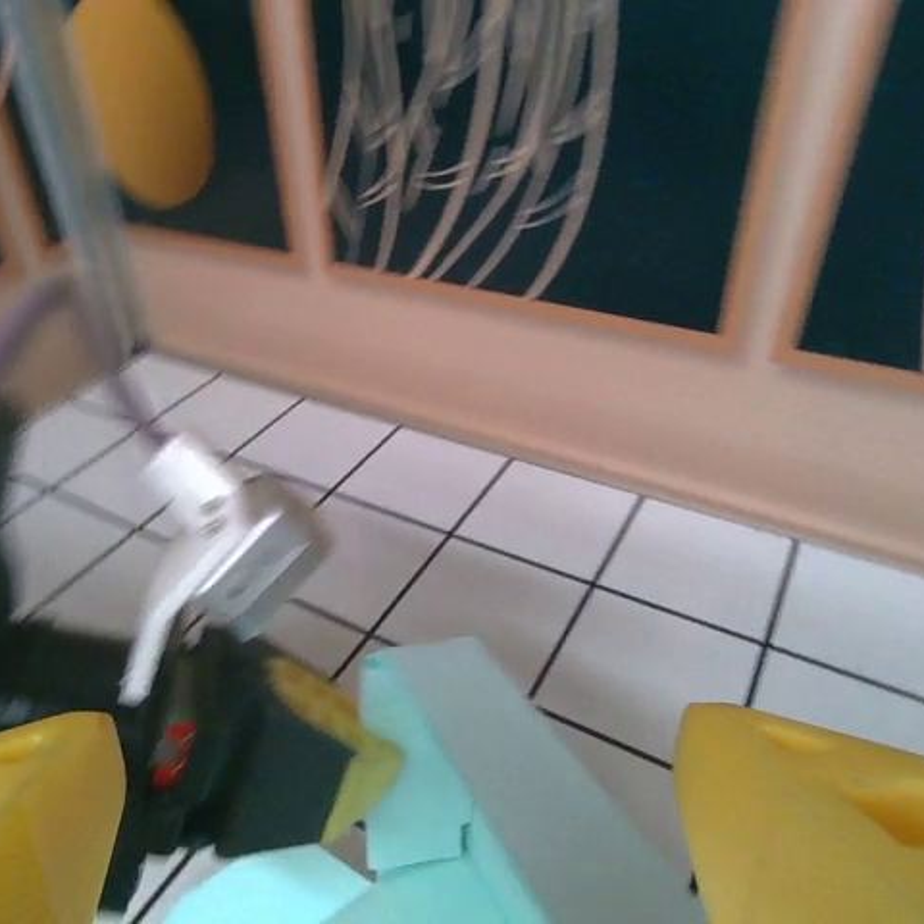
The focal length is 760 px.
(1) left or right to line up w/ the tile seen at x=632, y=665?
Options: left | right
Solution: right
(2) What is the remaining forward travel for the fingers to reach the tile seen at x=632, y=665?
Options: 40.7 cm | 25.8 cm
Solution: 25.8 cm
